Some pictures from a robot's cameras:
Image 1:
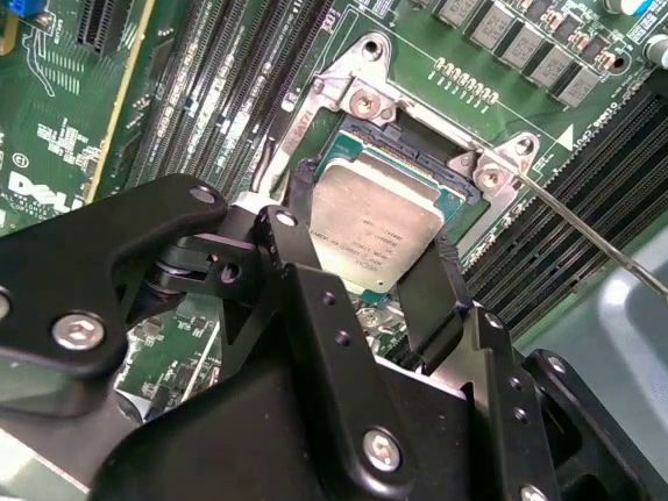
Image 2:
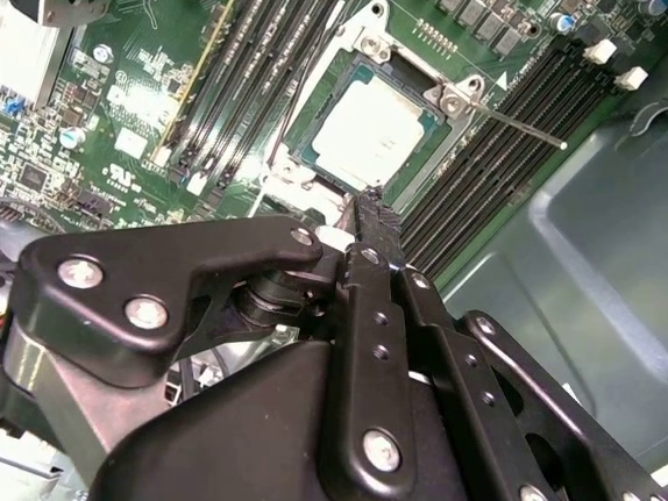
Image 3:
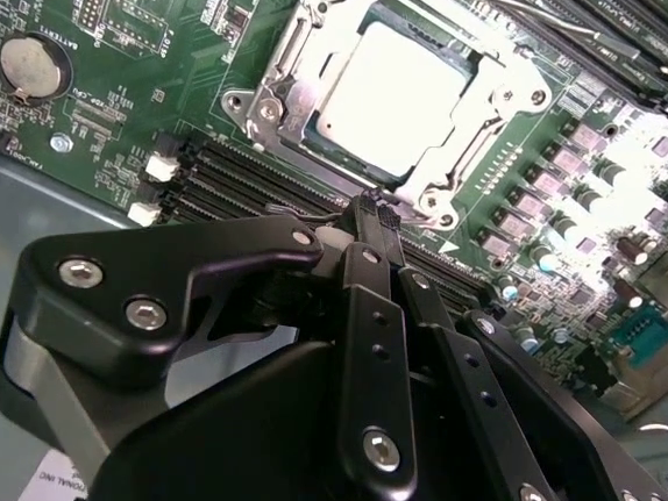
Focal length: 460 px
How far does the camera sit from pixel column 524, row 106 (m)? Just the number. 0.164
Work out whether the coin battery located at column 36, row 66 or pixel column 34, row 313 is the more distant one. coin battery located at column 36, row 66
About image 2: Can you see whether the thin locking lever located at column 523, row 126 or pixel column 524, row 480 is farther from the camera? thin locking lever located at column 523, row 126
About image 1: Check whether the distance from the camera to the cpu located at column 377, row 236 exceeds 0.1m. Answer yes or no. yes
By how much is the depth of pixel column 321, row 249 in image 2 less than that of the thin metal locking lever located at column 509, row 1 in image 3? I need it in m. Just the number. 0.026
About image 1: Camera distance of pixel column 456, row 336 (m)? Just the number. 0.123
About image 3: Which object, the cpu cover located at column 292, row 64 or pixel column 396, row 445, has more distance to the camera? cpu cover located at column 292, row 64
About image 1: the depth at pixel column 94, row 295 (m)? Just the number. 0.069
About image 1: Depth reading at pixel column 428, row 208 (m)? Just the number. 0.147
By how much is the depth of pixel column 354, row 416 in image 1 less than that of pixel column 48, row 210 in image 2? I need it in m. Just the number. 0.180
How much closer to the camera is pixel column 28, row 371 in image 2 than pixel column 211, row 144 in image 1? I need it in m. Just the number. 0.073
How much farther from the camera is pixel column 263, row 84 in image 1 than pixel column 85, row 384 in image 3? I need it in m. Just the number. 0.066
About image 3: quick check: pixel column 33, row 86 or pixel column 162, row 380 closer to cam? pixel column 162, row 380
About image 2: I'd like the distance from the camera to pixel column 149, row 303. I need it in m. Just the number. 0.073
